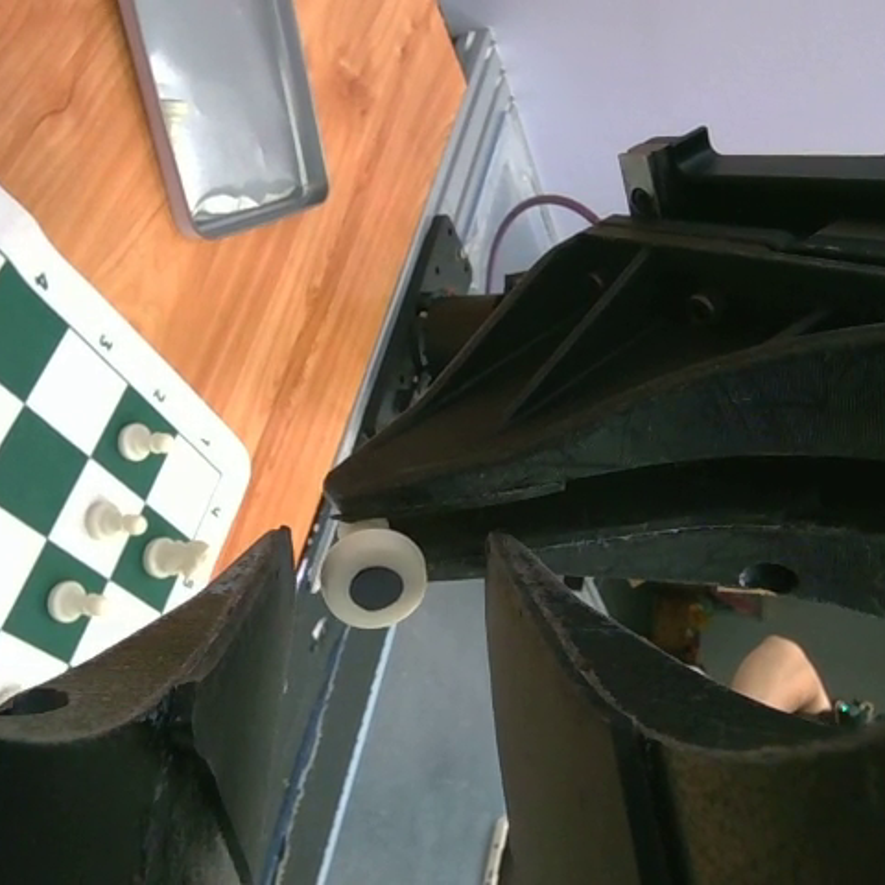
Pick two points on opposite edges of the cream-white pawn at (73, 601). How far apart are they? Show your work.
True size ≈ 2.2 cm
Edge pixels: (48, 601), (109, 601)
Size in the image = 109 - 48 = 61 px
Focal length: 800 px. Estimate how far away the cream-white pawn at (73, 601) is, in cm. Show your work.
Depth = focal length × true size / size in the image = 800 × 2.2 / 61 = 28.9 cm
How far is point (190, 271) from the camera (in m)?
0.37
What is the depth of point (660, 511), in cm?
14.4
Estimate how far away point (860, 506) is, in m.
0.13
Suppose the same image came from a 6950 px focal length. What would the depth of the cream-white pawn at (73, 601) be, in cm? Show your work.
Depth = focal length × true size / size in the image = 6950 × 2.2 / 61 = 250.7 cm
